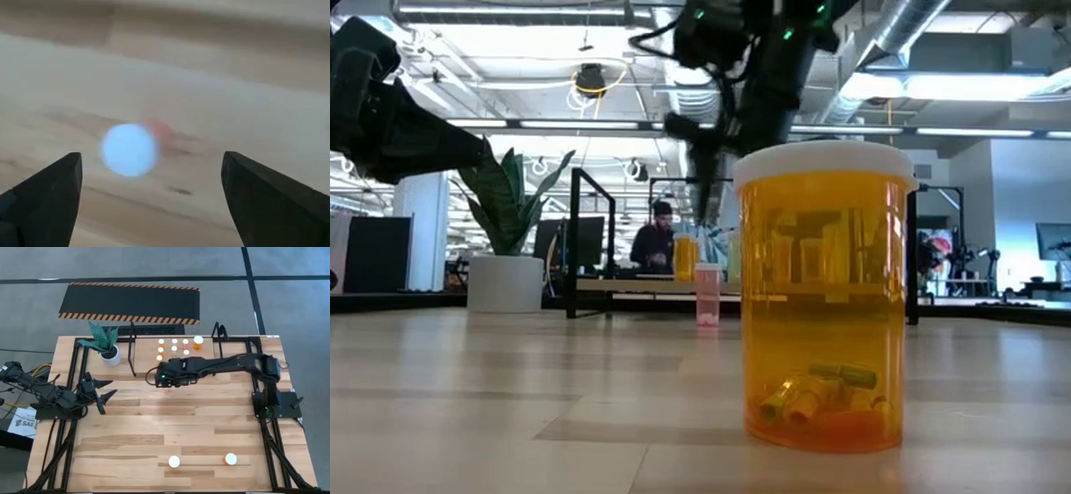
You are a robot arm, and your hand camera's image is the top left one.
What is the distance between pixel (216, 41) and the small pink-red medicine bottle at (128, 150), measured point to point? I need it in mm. Roughly 103 millimetres.
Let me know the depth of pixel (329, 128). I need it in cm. It's roughly 19.6 centimetres from the lens.
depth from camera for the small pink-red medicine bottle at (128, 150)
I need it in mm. Depth: 151 millimetres.
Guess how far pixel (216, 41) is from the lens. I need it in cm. It's roughly 20.5 centimetres from the lens.
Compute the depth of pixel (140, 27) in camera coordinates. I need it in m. The camera is 0.212 metres from pixel (140, 27).
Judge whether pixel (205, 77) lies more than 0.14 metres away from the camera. Yes.
